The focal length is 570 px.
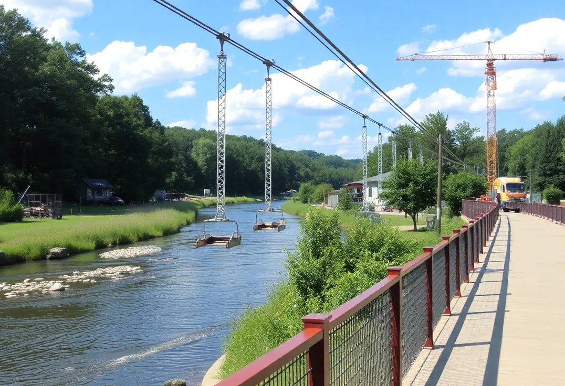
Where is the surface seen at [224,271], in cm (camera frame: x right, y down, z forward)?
(-258, 350, 2519)

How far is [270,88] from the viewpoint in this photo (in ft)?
104

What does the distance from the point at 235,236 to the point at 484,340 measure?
24.8 meters

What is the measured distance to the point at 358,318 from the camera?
174 inches

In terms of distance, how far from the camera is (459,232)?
11613 millimetres

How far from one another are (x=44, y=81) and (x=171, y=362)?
2293 inches

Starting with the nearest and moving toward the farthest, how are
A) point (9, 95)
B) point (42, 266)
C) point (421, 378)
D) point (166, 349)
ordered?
point (421, 378) → point (166, 349) → point (42, 266) → point (9, 95)

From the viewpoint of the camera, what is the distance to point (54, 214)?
50.7m

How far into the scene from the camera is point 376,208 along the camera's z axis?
243 feet

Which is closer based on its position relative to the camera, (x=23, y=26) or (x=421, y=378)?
(x=421, y=378)

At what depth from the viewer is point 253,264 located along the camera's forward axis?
88.7 feet

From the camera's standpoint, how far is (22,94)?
5996cm

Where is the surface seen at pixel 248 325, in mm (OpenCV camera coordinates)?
(-702, 2706, 11541)

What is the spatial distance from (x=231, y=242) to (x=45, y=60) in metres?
51.1

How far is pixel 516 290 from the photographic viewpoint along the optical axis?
11.8 m

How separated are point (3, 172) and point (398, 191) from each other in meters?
40.2

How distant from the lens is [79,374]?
11.6 metres

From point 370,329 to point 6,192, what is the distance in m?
45.9

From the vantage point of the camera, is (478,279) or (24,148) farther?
(24,148)

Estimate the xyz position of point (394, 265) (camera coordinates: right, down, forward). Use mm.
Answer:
(2587, 1668, 13128)

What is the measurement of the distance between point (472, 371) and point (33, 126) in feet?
218

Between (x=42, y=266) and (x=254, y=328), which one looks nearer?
(x=254, y=328)

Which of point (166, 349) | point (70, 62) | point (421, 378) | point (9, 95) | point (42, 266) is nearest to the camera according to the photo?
point (421, 378)
